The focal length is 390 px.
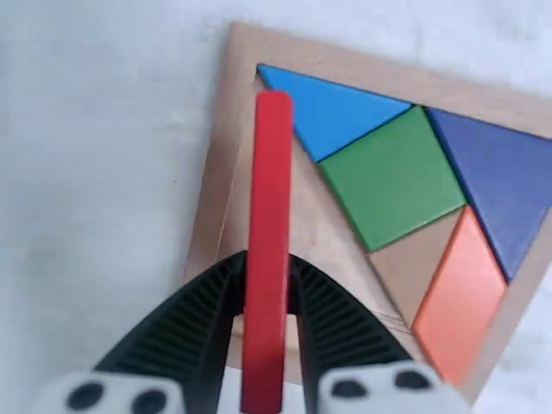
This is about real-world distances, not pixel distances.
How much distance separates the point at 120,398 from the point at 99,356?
11.0 centimetres

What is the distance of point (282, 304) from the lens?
3.80 inches

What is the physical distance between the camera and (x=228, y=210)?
0.138m

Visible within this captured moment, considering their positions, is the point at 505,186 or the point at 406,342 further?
the point at 406,342

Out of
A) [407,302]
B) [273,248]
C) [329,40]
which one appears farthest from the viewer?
[407,302]

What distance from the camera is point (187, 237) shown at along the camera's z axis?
14.3 centimetres

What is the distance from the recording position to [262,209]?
9.8 cm

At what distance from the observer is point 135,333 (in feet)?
0.292

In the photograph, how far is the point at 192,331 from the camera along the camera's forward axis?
91mm

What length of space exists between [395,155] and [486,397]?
0.112 meters

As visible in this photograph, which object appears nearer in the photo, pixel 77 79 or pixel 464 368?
pixel 77 79

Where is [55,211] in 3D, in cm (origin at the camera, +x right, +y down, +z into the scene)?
(-8.4, 0.2, 14.3)

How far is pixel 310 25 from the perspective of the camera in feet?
0.387

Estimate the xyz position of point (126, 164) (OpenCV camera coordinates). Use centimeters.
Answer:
(-5.5, -1.5, 13.5)

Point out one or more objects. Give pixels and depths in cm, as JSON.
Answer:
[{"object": "tray", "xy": [214, 203], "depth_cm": 13.7}, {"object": "blue triangle", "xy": [332, 108], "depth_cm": 12.0}]

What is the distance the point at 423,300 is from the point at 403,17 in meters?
0.094

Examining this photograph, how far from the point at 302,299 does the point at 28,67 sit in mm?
115

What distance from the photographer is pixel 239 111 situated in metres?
0.125
